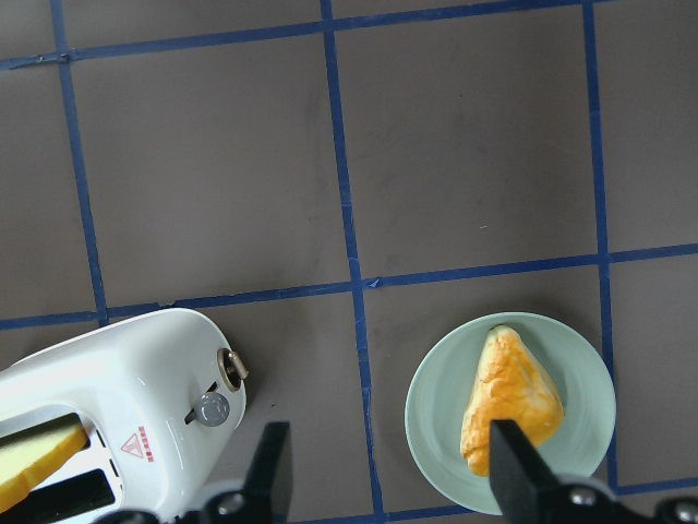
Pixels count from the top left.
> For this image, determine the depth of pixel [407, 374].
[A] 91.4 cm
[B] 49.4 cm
[B]
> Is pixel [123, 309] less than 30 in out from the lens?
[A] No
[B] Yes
[B]
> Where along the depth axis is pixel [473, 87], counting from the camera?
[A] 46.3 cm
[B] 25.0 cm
[A]
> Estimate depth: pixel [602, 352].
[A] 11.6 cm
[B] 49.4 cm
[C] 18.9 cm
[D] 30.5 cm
[B]
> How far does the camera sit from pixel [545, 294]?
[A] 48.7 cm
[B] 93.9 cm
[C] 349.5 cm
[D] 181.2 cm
[A]
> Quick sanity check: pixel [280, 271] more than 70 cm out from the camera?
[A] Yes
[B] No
[B]
